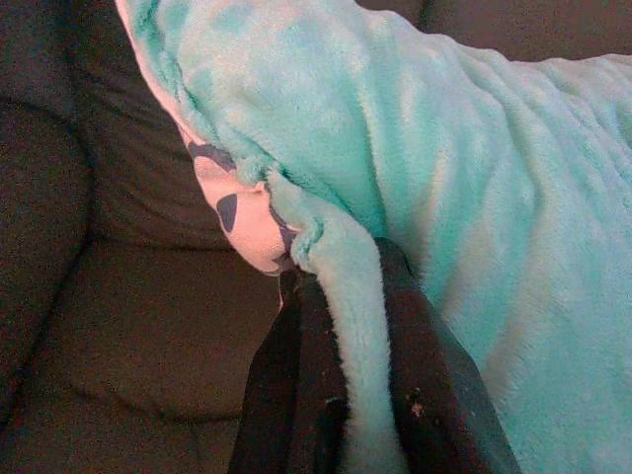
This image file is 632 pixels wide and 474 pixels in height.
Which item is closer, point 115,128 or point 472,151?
point 472,151

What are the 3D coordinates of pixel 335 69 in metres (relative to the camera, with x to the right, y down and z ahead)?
(0.004, -0.040, 0.097)

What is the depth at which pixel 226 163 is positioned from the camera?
0.096 metres

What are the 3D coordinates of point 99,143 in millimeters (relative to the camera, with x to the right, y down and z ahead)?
(-310, -132, 563)

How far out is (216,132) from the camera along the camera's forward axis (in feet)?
0.319

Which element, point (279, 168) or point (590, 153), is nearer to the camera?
point (279, 168)

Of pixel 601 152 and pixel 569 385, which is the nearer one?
pixel 569 385

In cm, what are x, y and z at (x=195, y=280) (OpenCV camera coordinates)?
(-17.2, 6.1, 55.7)

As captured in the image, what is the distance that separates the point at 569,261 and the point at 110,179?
57.6 cm

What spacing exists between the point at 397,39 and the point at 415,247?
58 mm

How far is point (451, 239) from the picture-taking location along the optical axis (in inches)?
3.71

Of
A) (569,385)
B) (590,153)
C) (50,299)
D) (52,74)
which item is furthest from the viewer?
(52,74)

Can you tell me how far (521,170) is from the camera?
11.0 cm

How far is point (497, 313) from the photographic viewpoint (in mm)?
89

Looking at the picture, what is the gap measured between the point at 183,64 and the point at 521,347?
0.348ft

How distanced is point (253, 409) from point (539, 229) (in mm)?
81

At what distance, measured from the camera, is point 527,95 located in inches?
5.16

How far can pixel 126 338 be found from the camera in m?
0.465

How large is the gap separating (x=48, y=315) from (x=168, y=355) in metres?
0.129

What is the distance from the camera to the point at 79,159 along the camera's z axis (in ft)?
1.713

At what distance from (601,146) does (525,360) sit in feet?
0.295

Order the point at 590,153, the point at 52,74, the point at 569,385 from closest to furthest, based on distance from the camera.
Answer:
the point at 569,385
the point at 590,153
the point at 52,74

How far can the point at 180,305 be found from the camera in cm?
51.8
